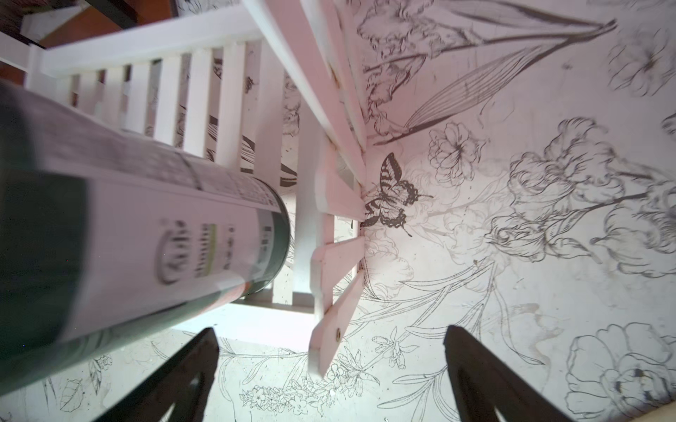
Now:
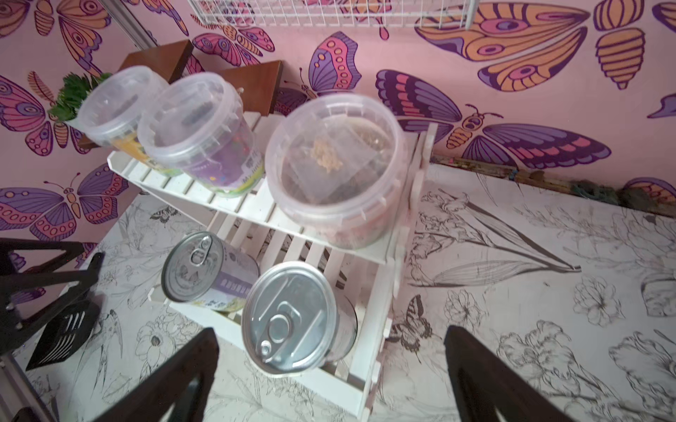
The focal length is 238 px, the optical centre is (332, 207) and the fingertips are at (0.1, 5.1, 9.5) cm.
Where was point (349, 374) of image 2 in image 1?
[294, 294]
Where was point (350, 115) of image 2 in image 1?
out of view
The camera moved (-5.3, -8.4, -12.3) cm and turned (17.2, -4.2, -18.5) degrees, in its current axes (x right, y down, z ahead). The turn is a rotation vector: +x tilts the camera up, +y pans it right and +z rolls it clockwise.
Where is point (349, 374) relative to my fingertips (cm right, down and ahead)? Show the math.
Same point in image 1: (294, 294)
Lens distortion: small
Corrected for the turn = (294, 294) rotated by (-17.2, 4.2, 18.5) degrees = (265, 367)
Parallax in x = 265 − 349 = -84 px
Pixels from centre = 265 − 332 = -67 px
Depth = (focal length × move right − pixels from centre × move ahead) / parallax = (238 × (-5.3) − (-67) × (-12.3)) / (-84) = (-1261.4 − 824.1) / (-84) = -2085.5 / (-84) = 24.8 cm
Right of the camera ≈ 1.8 cm
Down from the camera ≈ 16.3 cm
From the fingertips = (right, down, depth) − fingertips = (1.8, 16.3, 24.8) − (0.1, 5.1, 9.5) = (1.7, 11.2, 15.3) cm
Between the fingers? no
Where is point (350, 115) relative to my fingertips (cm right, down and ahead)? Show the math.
Same point in image 1: out of view, so can't triangulate
Depth by eye ≈ 12.6 cm
Right of the camera ≈ 0.9 cm
Down from the camera ≈ -4.5 cm
From the fingertips = (right, down, depth) − fingertips = (0.9, -4.5, 12.6) − (0.1, 5.1, 9.5) = (0.8, -9.6, 3.1) cm
Between the fingers? no
